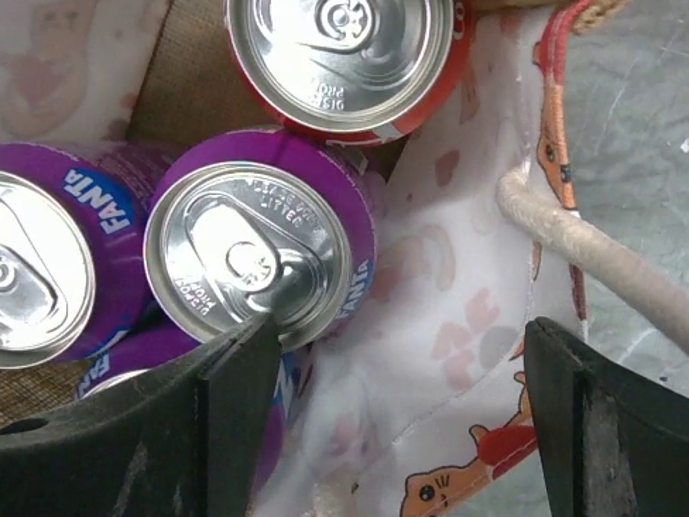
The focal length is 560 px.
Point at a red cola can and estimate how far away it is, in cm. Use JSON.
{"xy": [350, 20], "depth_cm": 13.1}
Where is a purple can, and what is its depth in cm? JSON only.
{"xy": [52, 215], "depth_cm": 14.1}
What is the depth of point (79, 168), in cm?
15.0
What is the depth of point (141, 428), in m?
0.075
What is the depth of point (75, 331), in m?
0.146
